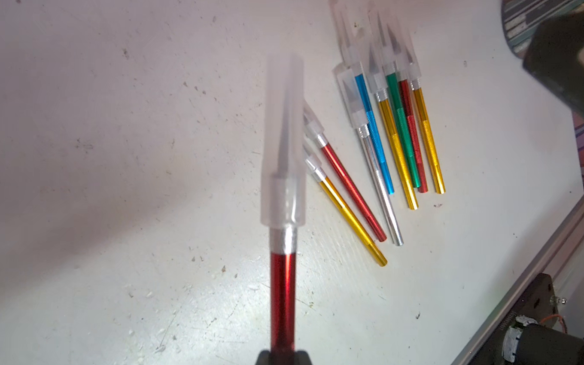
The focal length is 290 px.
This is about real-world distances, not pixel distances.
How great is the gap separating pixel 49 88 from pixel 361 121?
0.636 feet

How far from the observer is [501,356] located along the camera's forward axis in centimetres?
31.8

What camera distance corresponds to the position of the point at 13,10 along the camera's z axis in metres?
0.134

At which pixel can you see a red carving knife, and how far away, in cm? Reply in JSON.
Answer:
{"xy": [282, 300], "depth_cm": 8.6}

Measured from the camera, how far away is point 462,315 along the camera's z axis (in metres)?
0.299

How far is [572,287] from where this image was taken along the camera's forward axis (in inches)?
16.46

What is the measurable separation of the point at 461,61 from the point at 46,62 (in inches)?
13.12

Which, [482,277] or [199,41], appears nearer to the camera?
[199,41]

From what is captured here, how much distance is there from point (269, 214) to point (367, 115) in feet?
0.573

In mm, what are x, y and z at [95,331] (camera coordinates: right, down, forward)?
(-105, 74, 144)

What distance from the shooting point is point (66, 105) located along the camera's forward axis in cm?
14.3

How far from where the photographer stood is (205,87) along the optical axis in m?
0.177

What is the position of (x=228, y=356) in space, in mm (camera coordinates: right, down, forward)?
(-41, 106, 179)

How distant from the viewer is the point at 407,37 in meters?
0.260

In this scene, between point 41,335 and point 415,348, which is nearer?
point 41,335

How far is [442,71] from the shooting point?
0.937 ft

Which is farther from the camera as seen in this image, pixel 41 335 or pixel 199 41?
pixel 199 41

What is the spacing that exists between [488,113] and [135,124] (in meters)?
0.341
